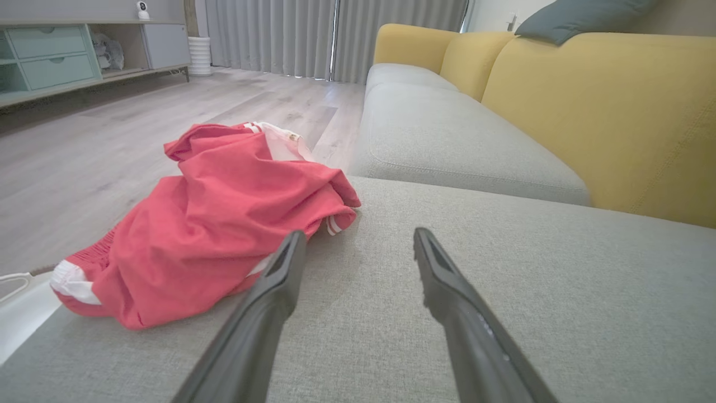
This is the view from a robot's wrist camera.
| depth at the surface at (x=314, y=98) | 2.550 metres |
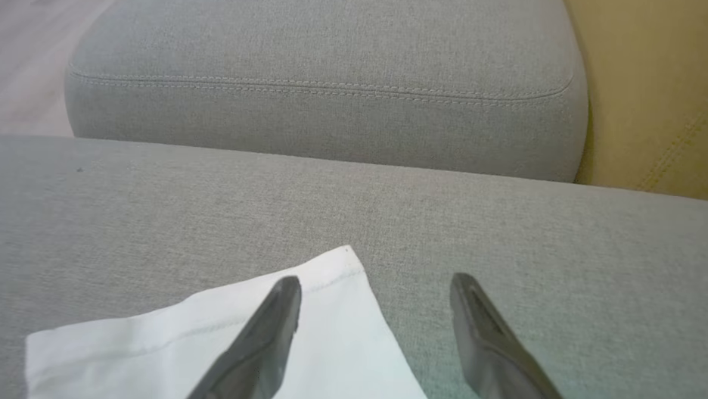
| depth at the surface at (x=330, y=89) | 0.358 metres |
